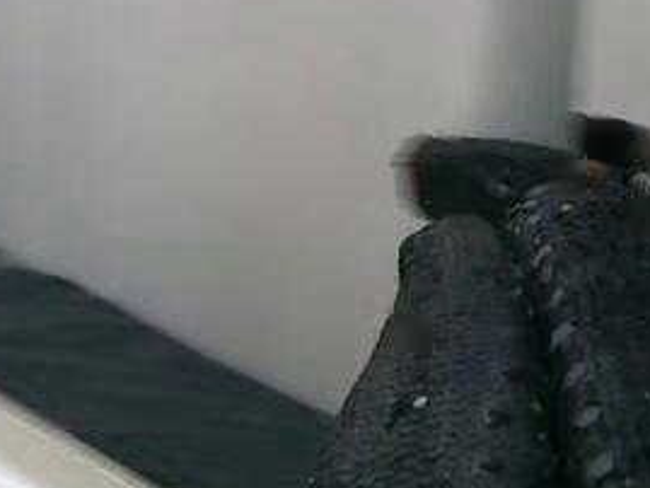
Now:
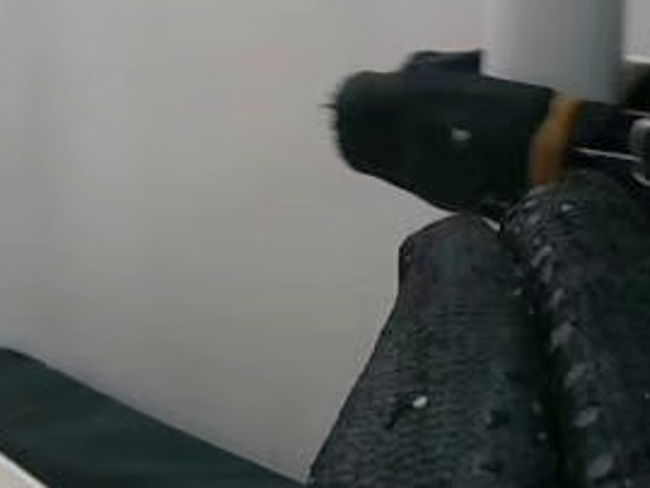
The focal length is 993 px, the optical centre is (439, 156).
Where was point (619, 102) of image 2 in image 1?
moved
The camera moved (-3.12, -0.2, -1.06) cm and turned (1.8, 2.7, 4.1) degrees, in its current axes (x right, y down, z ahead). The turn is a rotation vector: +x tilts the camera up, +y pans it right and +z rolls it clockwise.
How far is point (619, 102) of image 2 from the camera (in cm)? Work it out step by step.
Same point in image 1: it moved, so can't triangulate
Depth ≈ 23.7 cm
